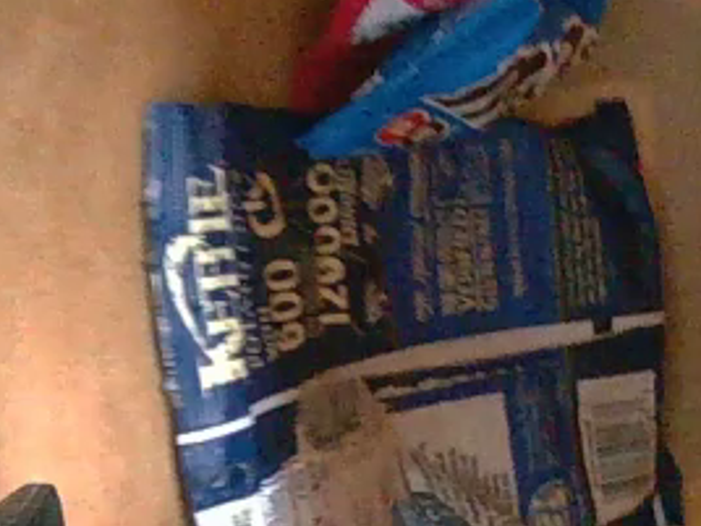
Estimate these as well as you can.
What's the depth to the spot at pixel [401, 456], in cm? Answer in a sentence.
The estimated depth of the spot at pixel [401, 456] from the camera is 29.5cm.

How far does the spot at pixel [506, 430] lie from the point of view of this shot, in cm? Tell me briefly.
The spot at pixel [506, 430] sits 31.6cm from the camera.

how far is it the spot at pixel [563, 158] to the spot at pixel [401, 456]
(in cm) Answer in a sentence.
In the real scene, the spot at pixel [563, 158] and the spot at pixel [401, 456] are separated by 10.8cm, point to point.

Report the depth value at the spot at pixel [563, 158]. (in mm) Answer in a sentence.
From the lens, the spot at pixel [563, 158] is about 332mm away.

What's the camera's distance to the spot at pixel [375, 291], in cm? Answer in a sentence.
The z-distance from the camera to the spot at pixel [375, 291] is 28.7cm.

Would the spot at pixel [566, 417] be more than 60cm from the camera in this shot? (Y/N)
N

